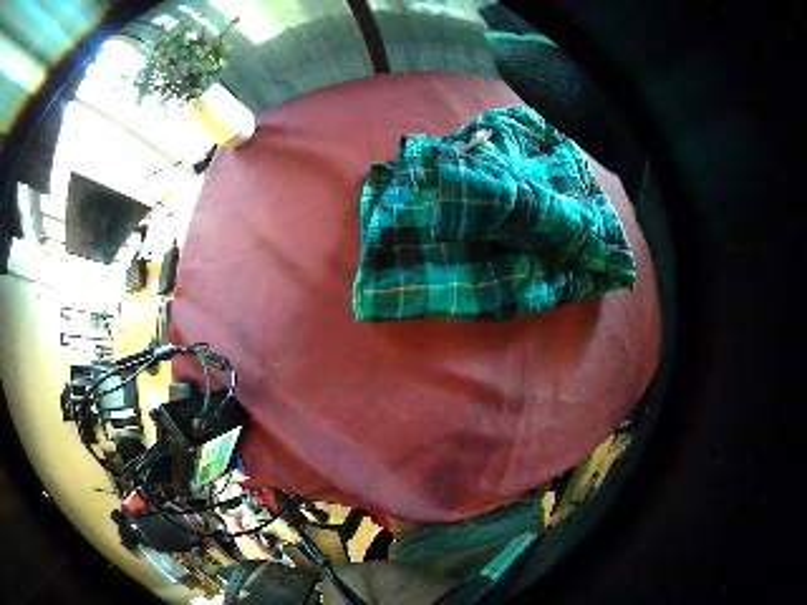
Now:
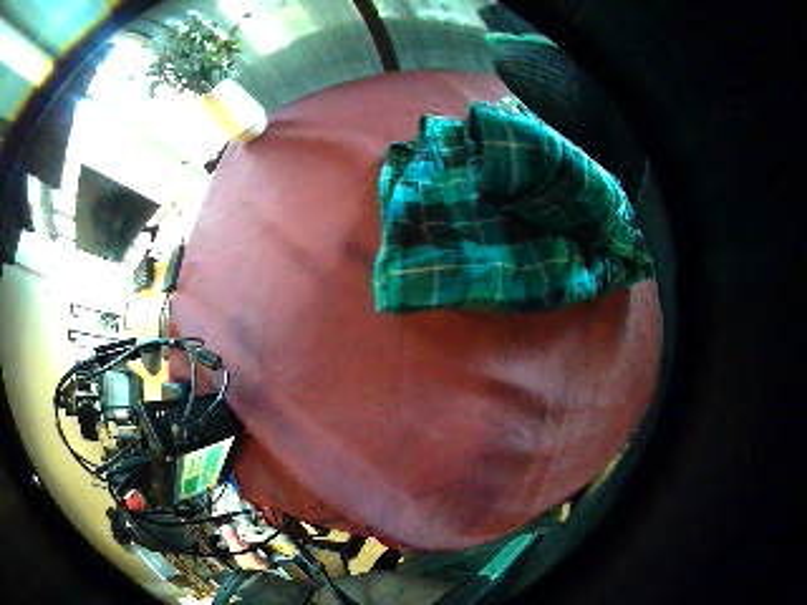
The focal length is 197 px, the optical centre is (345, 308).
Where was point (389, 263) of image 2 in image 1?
[364, 284]
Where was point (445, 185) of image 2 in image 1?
[417, 207]
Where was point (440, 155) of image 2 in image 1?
[416, 177]
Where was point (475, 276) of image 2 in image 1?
[433, 294]
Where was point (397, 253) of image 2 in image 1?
[370, 276]
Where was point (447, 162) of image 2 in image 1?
[422, 185]
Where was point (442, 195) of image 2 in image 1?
[414, 218]
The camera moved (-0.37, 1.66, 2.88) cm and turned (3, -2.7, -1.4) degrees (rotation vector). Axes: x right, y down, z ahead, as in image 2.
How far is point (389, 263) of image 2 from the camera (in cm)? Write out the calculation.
Match in image 1: (364, 284)
Lens distortion: small
Without the rotation = (364, 284) rotated by (-3, 2.7, 1.4) degrees = (374, 295)
Parallax in y = 295 − 263 = 32 px
Pixels from centre = 295 − 308 = -13 px
Depth = (focal length × move down − pixels from centre × move ahead) / parallax = (197 × 1.66 − (-13) × 2.88) / 32 = (327.02 − (-37.44)) / 32 = 364.46 / 32 = 11.4 cm
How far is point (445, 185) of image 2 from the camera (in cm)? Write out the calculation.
Match in image 1: (417, 207)
Lens distortion: too large to triangulate
Depth by eye ≈ 13.1 cm
